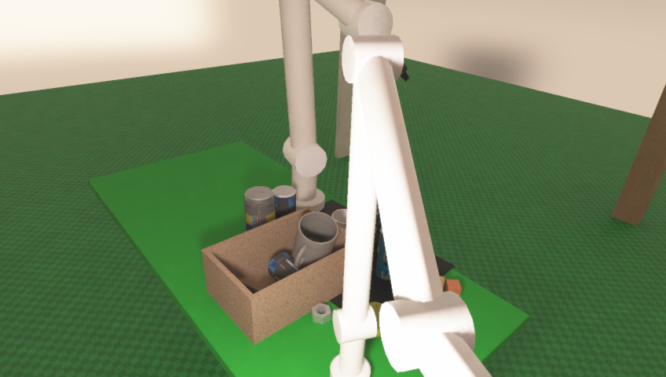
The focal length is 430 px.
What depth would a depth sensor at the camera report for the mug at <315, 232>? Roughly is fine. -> That's 1023 mm.
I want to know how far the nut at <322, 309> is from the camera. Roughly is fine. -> It's about 941 mm away.
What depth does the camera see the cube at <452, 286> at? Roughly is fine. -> The depth is 994 mm.
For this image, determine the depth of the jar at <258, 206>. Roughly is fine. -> It's about 1082 mm away.
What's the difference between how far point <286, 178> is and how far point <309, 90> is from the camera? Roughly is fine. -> Roughly 359 mm.
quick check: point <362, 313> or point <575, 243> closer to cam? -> That would be point <362, 313>.
